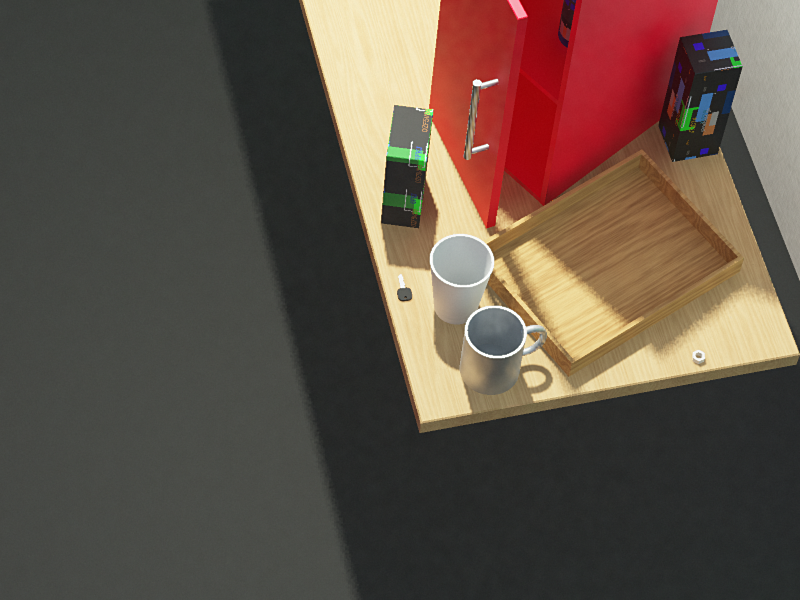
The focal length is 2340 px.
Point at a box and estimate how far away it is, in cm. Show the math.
Location: (406, 166)
Edge pixels: (386, 164), (426, 168)
Apparent size = √((426 - 386)² + (168 - 164)²) = 40 px
Actual size ≈ 5.5 cm
Depth = focal length × actual size / apparent size = 2340 × 5.5 / 40 = 321.8 cm
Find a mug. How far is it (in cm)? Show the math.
Location: (495, 349)
Edge pixels: (475, 390), (515, 313)
Apparent size = √((515 - 475)² + (390 - 313)²) = 87 px
Actual size ≈ 12.0 cm
Depth = focal length × actual size / apparent size = 2340 × 12.0 / 87 = 322.8 cm
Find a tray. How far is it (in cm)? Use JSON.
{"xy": [608, 261], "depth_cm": 333.2}
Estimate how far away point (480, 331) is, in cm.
321.1
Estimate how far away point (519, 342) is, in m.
3.191
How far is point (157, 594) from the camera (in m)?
3.818
